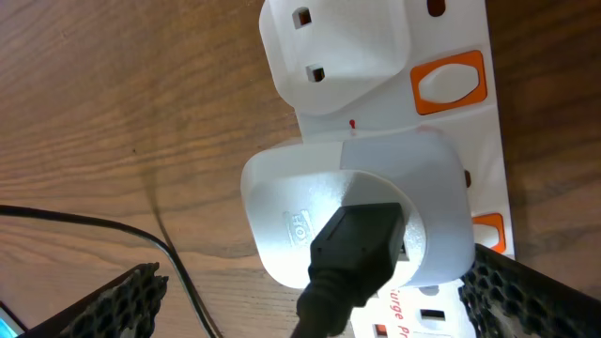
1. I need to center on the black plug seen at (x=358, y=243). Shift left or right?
right
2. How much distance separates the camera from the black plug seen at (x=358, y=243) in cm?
5.8
